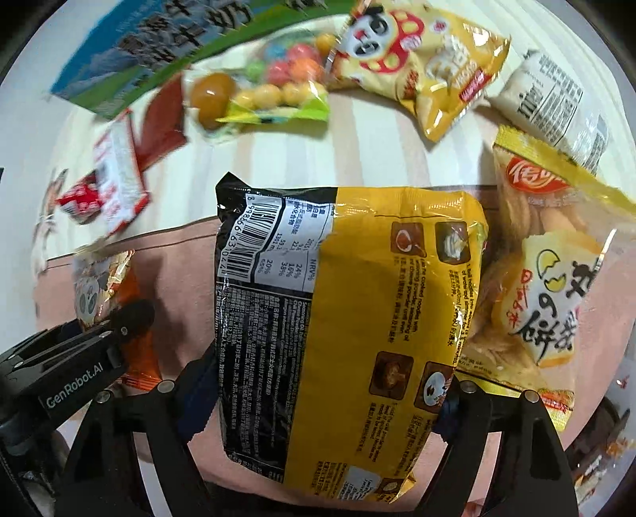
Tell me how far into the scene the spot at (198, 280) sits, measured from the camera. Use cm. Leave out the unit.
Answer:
13.8
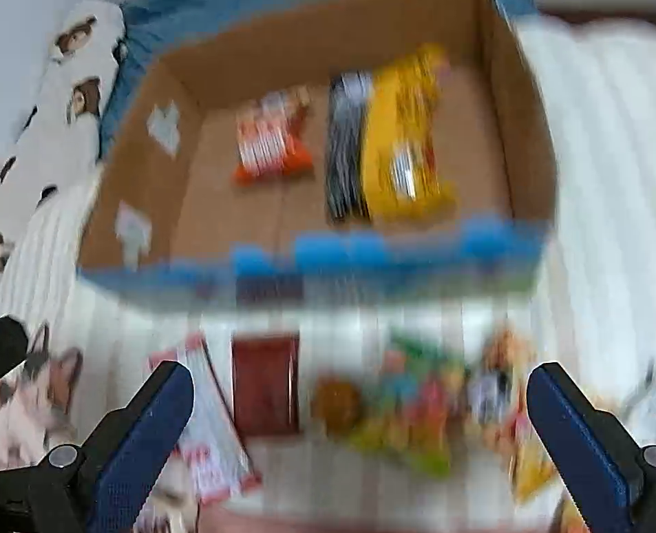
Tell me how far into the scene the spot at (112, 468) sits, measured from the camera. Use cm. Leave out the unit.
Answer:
6.6
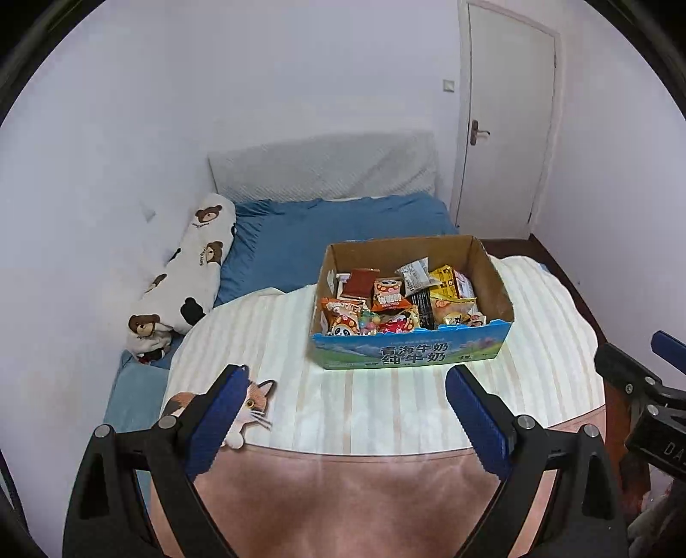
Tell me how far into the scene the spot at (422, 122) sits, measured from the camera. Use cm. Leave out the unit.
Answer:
139.2
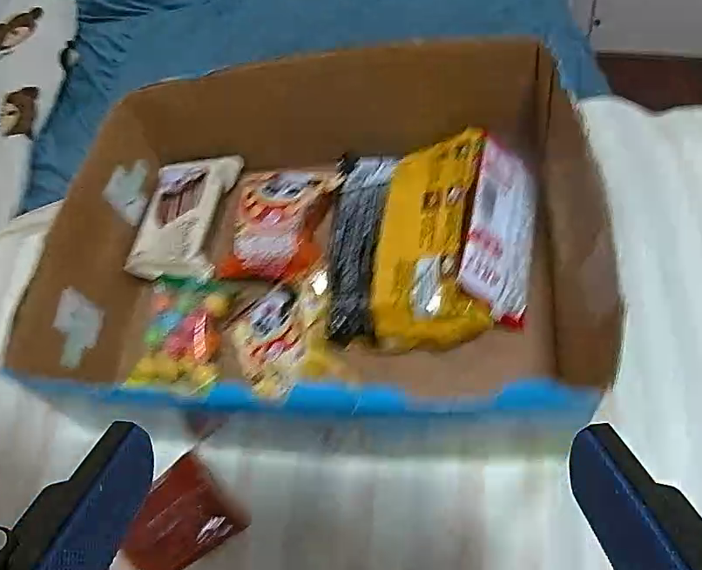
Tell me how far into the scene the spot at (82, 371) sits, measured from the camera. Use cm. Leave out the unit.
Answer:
34.1
